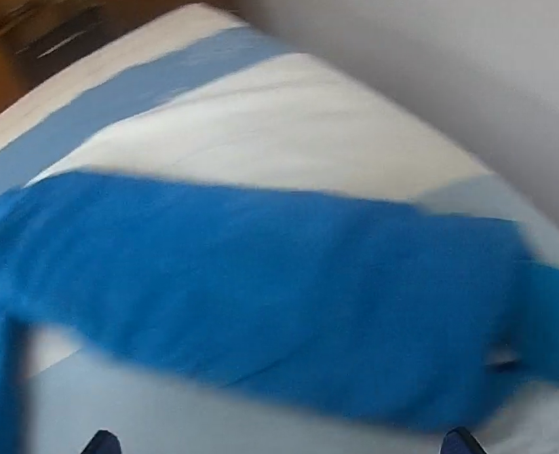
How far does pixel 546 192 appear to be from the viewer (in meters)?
0.786

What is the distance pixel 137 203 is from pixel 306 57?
0.980ft

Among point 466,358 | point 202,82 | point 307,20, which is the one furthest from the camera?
point 307,20

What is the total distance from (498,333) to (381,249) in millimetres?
80

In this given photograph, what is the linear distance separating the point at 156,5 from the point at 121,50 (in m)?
1.849

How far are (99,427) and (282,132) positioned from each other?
0.912 feet

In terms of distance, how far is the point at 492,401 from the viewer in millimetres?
150

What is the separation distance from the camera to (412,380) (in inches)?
6.38

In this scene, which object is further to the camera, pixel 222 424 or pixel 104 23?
pixel 104 23

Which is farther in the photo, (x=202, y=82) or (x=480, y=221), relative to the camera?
(x=202, y=82)

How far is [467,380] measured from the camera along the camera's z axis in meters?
0.152

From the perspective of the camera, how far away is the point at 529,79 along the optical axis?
0.681 meters

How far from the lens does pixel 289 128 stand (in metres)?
0.363

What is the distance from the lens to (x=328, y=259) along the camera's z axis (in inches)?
8.90

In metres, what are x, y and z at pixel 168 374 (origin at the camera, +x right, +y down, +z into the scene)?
(-0.064, 0.081, 0.212)

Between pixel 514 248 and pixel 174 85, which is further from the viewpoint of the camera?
pixel 174 85

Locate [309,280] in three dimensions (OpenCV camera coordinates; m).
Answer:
(0.016, 0.029, 0.219)

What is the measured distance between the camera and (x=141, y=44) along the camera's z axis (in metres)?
0.872

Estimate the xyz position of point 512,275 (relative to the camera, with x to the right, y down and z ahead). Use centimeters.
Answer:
(11.2, 1.8, 17.1)

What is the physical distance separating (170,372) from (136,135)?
33.3 centimetres

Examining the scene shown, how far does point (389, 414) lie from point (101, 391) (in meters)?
0.171

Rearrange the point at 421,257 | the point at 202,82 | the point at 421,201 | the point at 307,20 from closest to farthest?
the point at 421,257
the point at 421,201
the point at 202,82
the point at 307,20

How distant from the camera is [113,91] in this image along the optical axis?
640 millimetres
